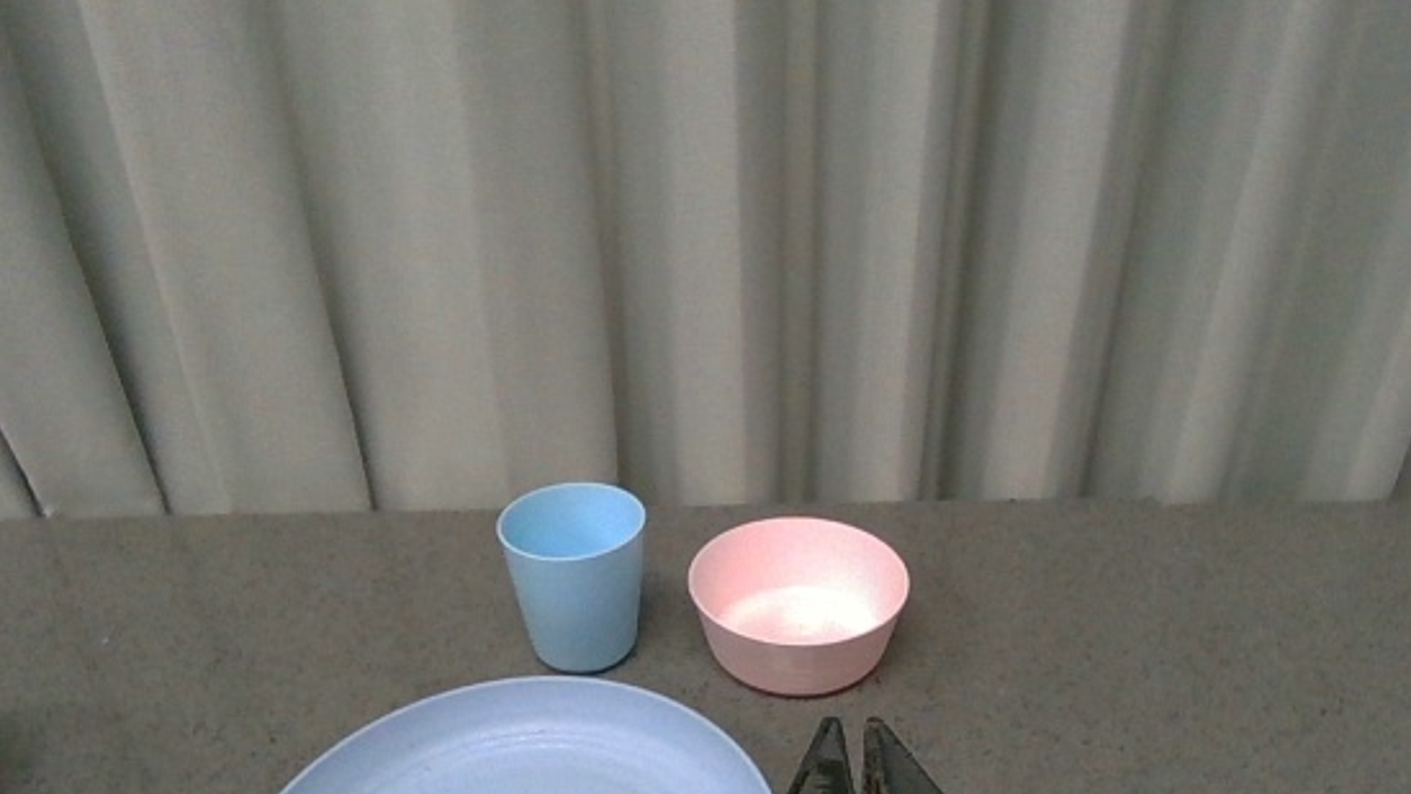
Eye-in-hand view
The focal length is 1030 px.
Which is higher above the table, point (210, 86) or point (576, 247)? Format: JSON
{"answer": "point (210, 86)"}
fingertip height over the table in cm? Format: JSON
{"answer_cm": 28.5}
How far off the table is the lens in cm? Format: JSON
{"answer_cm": 35.4}
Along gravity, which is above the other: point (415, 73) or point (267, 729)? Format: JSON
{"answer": "point (415, 73)"}
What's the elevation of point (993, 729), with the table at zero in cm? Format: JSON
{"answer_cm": 0.0}
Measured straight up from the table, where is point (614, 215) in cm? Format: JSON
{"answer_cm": 19.8}
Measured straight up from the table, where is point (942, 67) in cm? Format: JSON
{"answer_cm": 28.5}
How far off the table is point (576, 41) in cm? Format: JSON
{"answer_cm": 30.1}
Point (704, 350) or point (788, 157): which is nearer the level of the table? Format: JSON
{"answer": "point (704, 350)"}
